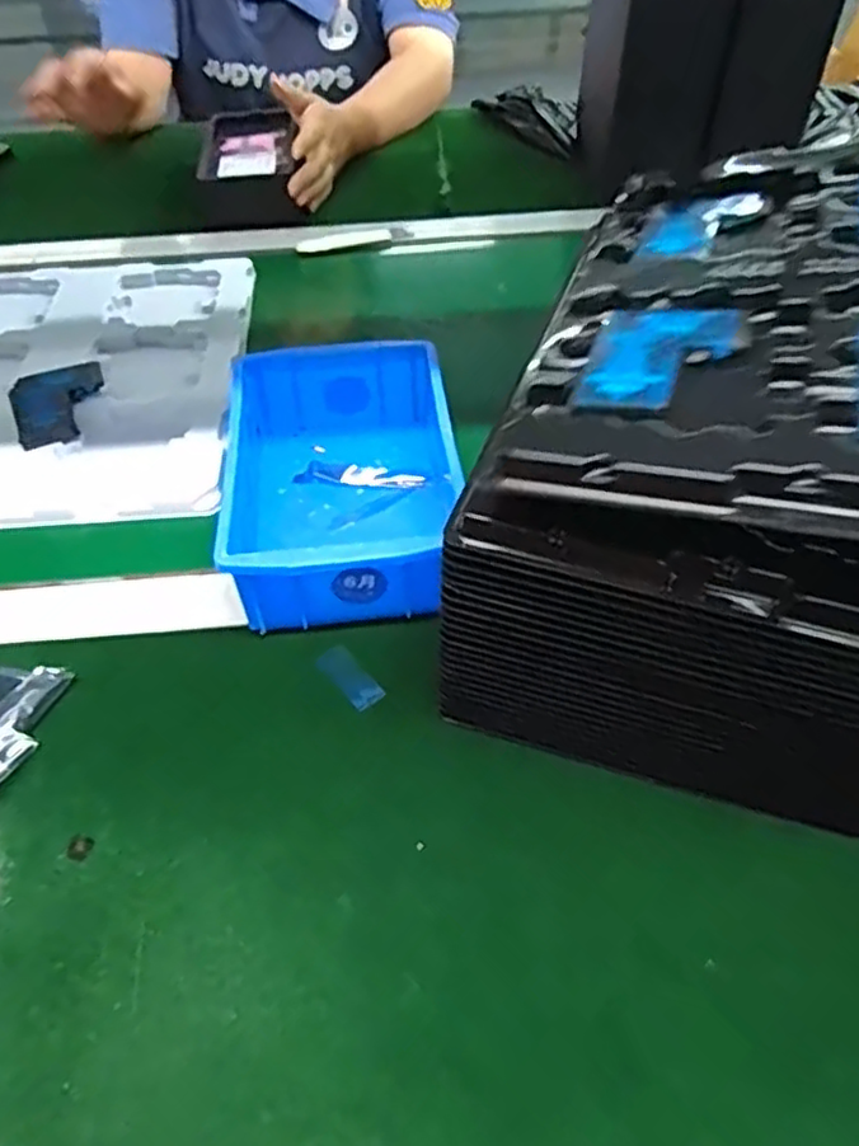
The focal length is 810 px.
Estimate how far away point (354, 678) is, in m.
0.43
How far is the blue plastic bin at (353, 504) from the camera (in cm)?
49.1
